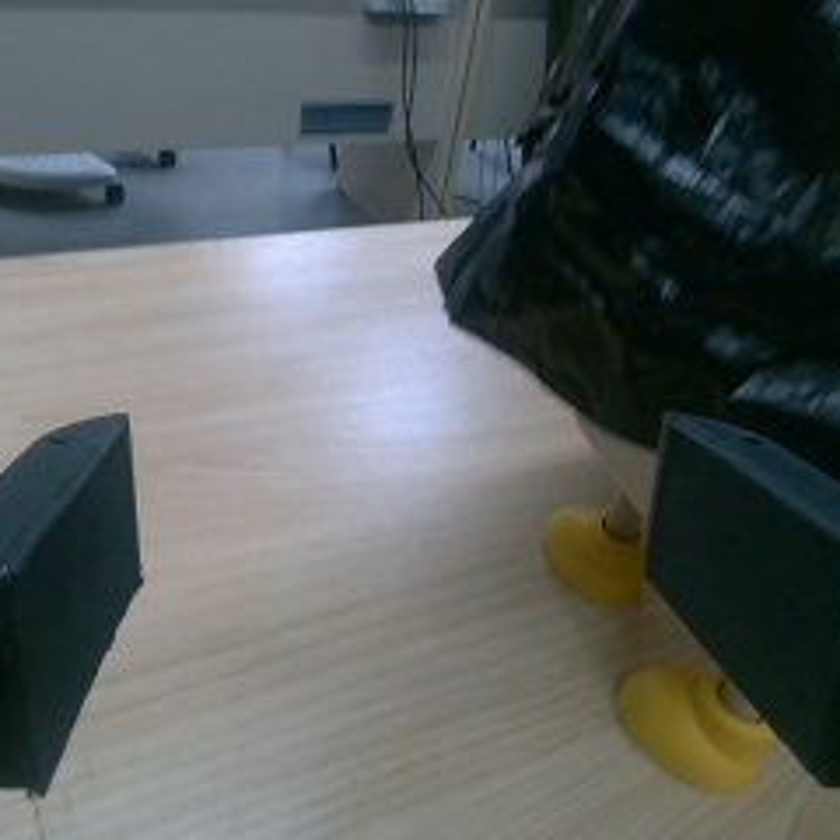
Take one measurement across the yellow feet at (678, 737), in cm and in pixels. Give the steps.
Physical size: about 2.9 cm
Opposite edges: (656, 760), (718, 698)
Size in the image = sqrt((718 - 656)^2 + (760 - 698)^2) = 88 px
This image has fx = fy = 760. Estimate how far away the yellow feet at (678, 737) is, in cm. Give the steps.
Distance = focal length * physical size / size in the image = 760 * 2.9 / 88 = 25.0 cm
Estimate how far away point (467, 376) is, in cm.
43.7
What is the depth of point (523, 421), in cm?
40.6
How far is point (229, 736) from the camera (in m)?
0.247
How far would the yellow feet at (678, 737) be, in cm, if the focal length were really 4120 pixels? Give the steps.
Distance = focal length * physical size / size in the image = 4120 * 2.9 / 88 = 135.8 cm
